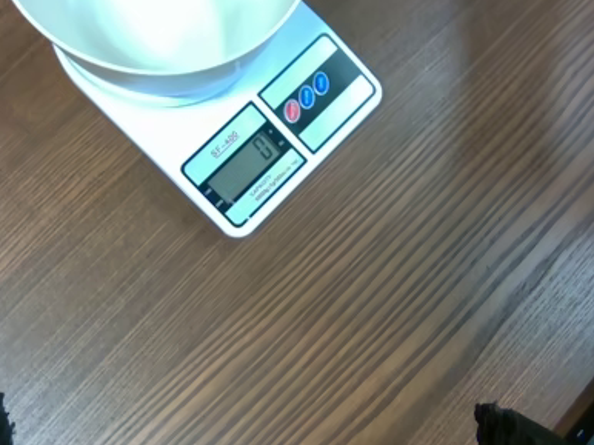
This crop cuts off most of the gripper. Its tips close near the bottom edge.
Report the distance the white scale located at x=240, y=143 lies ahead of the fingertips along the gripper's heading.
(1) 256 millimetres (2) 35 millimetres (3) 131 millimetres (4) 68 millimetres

(1)

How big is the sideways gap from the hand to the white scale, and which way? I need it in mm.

left by 9 millimetres

